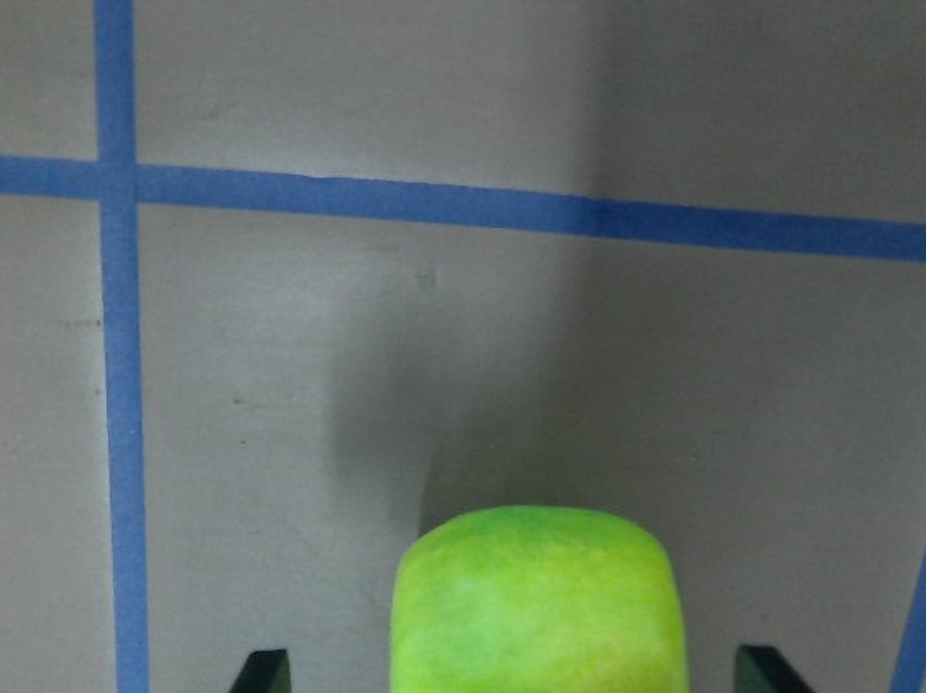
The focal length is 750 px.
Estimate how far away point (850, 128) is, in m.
0.190
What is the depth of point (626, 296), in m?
0.201
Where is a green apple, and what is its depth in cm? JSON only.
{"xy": [538, 663], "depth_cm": 15.7}
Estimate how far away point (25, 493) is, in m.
0.217
